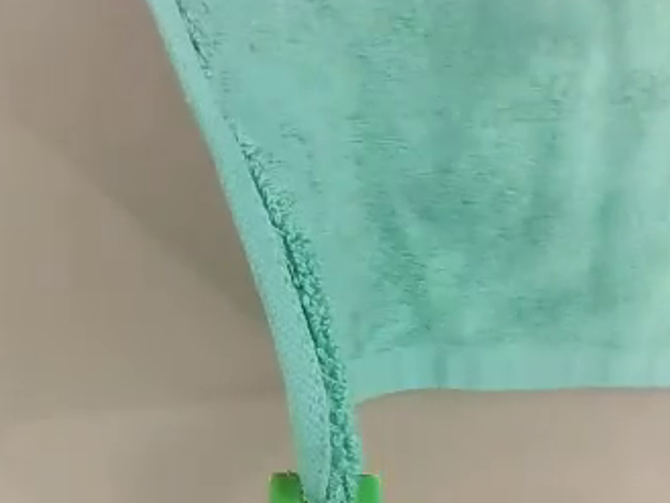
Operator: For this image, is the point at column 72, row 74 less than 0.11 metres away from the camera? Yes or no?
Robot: no
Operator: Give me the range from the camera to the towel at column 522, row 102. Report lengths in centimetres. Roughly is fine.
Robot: I'd estimate 26 centimetres.
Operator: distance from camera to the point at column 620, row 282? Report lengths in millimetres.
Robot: 280 millimetres, roughly.
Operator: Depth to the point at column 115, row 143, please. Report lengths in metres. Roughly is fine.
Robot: It's about 0.24 metres away.
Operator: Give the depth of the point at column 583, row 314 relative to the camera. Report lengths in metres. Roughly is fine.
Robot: Approximately 0.28 metres.
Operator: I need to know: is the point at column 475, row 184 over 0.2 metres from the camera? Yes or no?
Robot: yes
